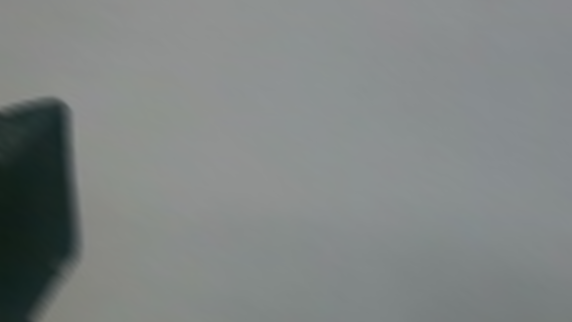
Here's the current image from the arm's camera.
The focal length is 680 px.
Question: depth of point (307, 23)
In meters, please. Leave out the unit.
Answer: 0.279

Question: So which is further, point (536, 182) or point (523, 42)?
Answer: point (523, 42)

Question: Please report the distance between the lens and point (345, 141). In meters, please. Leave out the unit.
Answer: 0.239

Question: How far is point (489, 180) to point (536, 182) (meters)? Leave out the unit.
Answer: 0.014

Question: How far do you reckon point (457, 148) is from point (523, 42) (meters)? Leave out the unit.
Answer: 0.056

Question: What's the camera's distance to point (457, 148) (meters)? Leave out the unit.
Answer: 0.230

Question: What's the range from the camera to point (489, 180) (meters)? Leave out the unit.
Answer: 0.220

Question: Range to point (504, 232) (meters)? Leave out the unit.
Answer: 0.209

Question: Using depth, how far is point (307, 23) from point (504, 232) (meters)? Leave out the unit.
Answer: 0.120

